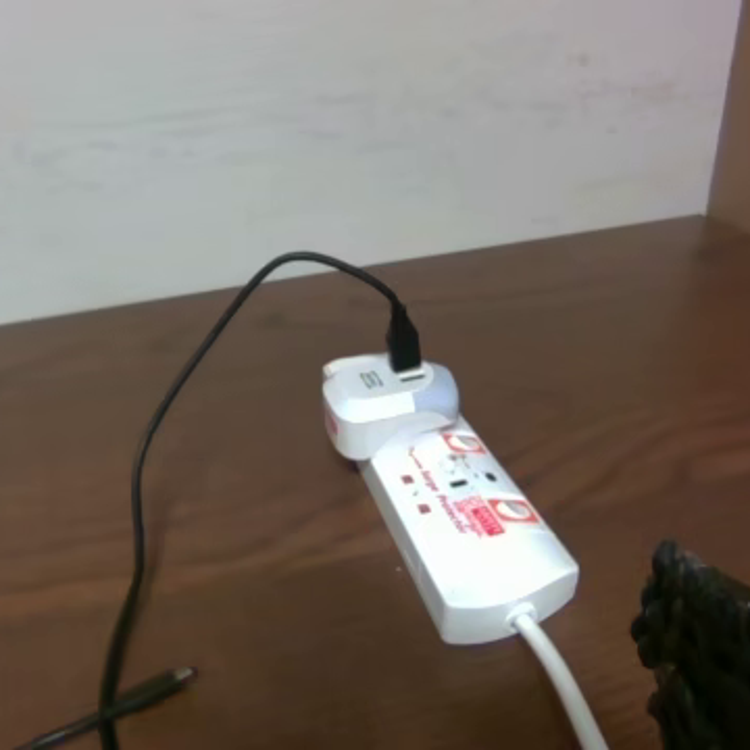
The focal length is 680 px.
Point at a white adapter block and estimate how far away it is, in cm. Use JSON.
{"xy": [490, 563], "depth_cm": 28.3}
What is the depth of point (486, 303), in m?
0.553
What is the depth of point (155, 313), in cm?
59.1
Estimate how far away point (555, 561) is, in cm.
28.5
